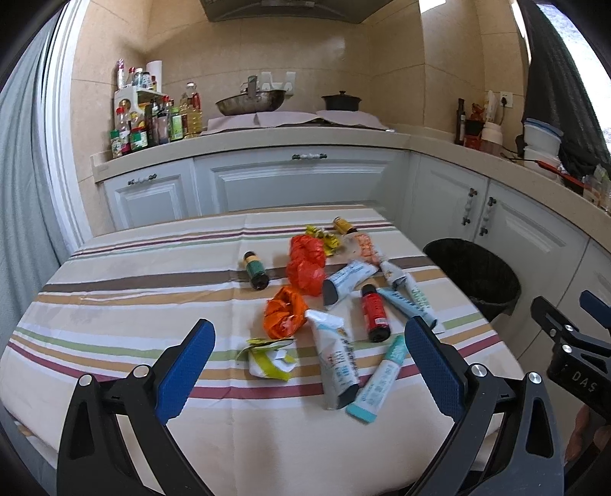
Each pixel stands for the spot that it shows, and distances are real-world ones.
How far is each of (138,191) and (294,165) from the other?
1.879 feet

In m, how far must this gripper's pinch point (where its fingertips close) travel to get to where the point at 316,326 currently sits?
0.08

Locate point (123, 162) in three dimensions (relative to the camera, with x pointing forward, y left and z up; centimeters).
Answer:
(56.9, 64.1, 32.3)

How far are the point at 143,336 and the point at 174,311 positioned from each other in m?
0.05

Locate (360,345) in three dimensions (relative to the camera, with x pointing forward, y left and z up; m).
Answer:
(0.213, -0.050, -0.087)

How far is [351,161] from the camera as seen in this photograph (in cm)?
79.2

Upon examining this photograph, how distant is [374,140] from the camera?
74.8 centimetres

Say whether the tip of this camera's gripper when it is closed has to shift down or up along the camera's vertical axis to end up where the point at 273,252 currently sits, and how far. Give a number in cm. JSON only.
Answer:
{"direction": "up", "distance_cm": 4.1}

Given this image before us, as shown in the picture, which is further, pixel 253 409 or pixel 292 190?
pixel 292 190

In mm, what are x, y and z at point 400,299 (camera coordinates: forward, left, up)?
(249, -104, -49)

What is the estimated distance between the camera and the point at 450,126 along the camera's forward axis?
0.82 m

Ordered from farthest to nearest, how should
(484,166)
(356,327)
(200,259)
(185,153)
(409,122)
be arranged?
(409,122), (185,153), (484,166), (200,259), (356,327)

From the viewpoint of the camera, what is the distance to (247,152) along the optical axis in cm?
69.2

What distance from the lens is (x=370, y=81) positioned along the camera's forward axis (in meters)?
1.07

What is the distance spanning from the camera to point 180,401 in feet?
0.22

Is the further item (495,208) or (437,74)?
(437,74)

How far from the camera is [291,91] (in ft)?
3.37

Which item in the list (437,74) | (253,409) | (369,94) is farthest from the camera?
(369,94)

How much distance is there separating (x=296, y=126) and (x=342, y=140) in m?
0.17

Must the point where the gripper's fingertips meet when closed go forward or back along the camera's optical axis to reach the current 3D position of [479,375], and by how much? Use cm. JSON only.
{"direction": "back", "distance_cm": 7.2}

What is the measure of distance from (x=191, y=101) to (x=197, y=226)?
778 mm

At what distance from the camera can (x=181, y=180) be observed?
67.6 cm

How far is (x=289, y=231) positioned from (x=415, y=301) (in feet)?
0.84

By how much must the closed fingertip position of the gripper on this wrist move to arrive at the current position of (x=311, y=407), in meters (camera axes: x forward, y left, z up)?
(0.027, -0.003, -0.086)

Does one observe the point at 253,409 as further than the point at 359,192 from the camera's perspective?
No

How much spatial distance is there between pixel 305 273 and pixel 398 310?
116 millimetres

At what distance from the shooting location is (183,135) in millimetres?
810
